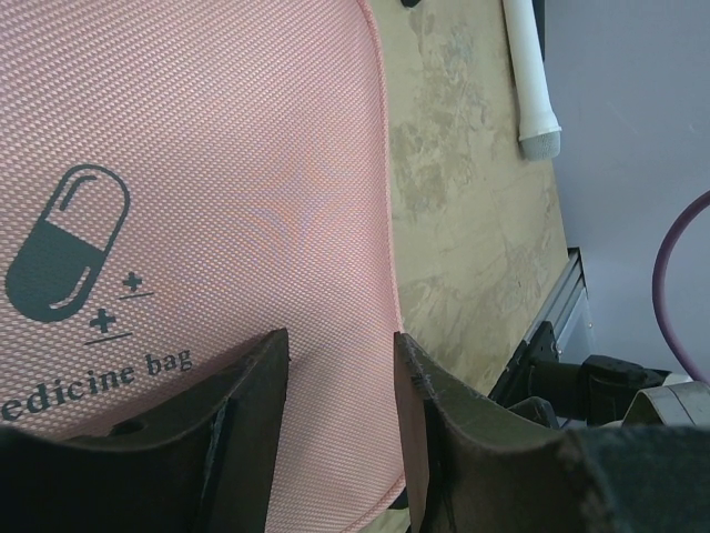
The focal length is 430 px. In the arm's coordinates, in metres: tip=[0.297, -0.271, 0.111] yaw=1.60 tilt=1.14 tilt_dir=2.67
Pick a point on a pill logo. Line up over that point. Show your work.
Pill logo: pixel (68, 245)
Going straight down, the gripper lands at: (327, 340)
Offset right in the image ≈ -0.079 m
Offset up in the image ≈ 0.024 m
Image right, in the arm's axes = (cos(yaw), sin(yaw)) = (cos(1.60), sin(1.60)) = (-0.029, 1.000)
Image up, in the arm's axes = (-sin(yaw), cos(yaw)) = (-1.000, -0.029)
Move = offset right × image right + offset up × image up = -0.079 × (-0.029, 1.000) + 0.024 × (-1.000, -0.029) = (-0.022, -0.080) m
Goal = tip + move = (0.297, -0.271) + (-0.022, -0.080) = (0.275, -0.351) m
Distance to move = √((-0.022)² + (-0.080)²) = 0.083 m
Already lined up (within 0.02 m)? 0.083 ≥ 0.02, so no
